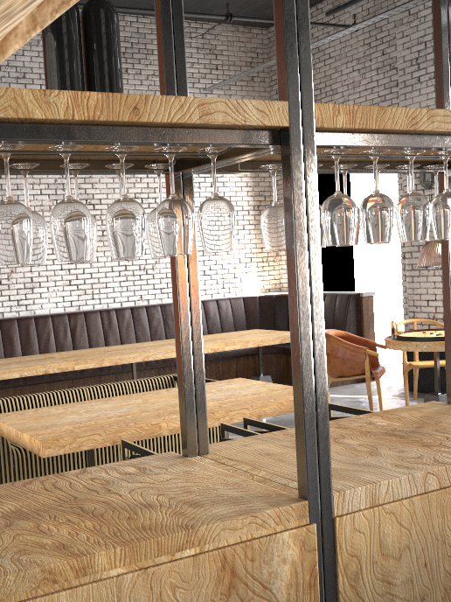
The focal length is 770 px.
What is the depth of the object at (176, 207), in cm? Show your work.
Edge pixels: (168, 147), (168, 256)
True span ~ 27.7 cm
Apparent span = 256 - 147 = 109 px
Depth = focal length * true span / apparent span = 770 * 27.7 / 109 = 195.7 cm
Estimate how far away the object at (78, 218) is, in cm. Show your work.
Edge pixels: (70, 163), (82, 262)
True span ~ 27.6 cm
Apparent span = sqrt((82 - 70)**2 + (262 - 163)**2) = 100 px
Depth = focal length * true span / apparent span = 770 * 27.6 / 100 = 212.5 cm
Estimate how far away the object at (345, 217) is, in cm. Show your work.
Edge pixels: (346, 194), (345, 245)
True span ~ 17.2 cm
Apparent span = sqrt((346 - 345)**2 + (245 - 194)**2) = 51 px
Depth = focal length * true span / apparent span = 770 * 17.2 / 51 = 259.7 cm
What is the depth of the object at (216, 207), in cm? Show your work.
Edge pixels: (211, 146), (218, 254)
True span ~ 28.0 cm
Apparent span = sqrt((218 - 211)**2 + (254 - 146)**2) = 108 px
Depth = focal length * true span / apparent span = 770 * 28.0 / 108 = 199.6 cm
